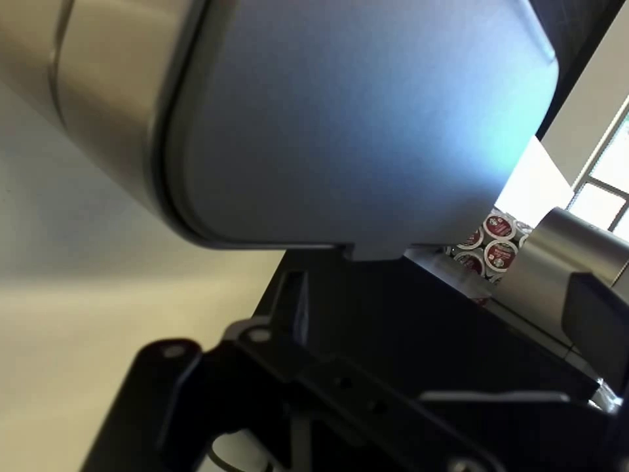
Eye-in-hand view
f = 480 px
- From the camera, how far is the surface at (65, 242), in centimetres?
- Around 34.8cm
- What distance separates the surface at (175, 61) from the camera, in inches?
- Around 4.0in
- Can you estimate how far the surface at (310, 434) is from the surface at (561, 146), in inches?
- Around 145.1in
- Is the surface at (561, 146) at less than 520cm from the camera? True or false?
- True
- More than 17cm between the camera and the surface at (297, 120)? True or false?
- False
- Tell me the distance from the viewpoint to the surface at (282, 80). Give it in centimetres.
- Around 11.9cm
